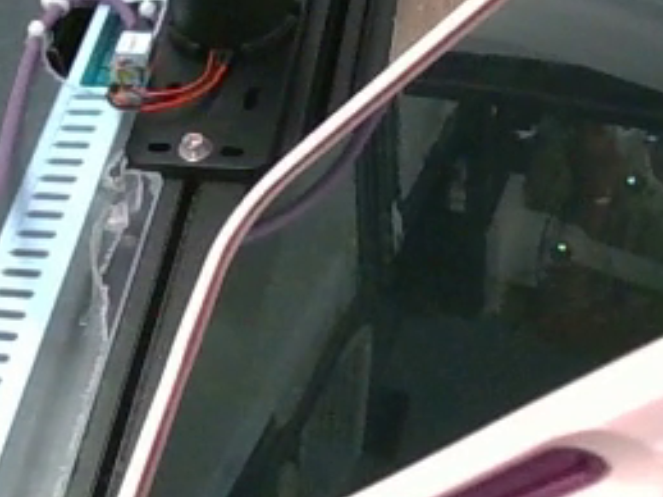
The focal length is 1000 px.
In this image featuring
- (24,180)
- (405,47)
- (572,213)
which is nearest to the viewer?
(572,213)

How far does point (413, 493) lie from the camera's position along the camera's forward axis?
7.6cm

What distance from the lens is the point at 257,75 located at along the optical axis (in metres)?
0.490

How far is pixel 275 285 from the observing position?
0.126 meters

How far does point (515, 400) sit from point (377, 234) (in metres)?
0.042

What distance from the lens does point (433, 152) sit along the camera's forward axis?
11.7 centimetres

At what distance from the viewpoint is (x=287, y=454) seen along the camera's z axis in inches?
3.74

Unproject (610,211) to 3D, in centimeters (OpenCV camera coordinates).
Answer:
(2.2, -0.3, 8.3)

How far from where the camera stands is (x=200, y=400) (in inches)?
4.66

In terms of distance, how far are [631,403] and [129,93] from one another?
0.437m

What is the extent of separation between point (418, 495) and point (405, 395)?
0.012 metres

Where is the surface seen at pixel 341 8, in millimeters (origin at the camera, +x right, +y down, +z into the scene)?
(4, -128, 539)

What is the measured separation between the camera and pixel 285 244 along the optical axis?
0.436 ft

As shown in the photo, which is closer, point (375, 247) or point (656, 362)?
point (656, 362)

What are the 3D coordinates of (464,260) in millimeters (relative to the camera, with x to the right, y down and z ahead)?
(12, 1, 95)

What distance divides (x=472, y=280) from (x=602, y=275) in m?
0.016

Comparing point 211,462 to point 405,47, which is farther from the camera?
point 405,47

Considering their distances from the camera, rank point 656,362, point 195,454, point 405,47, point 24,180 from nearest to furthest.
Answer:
1. point 656,362
2. point 195,454
3. point 24,180
4. point 405,47

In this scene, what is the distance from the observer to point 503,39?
0.400 ft

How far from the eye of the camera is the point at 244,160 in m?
0.460

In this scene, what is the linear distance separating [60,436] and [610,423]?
0.351 meters

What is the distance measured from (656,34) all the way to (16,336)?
1.201ft

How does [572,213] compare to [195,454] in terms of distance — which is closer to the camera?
[572,213]
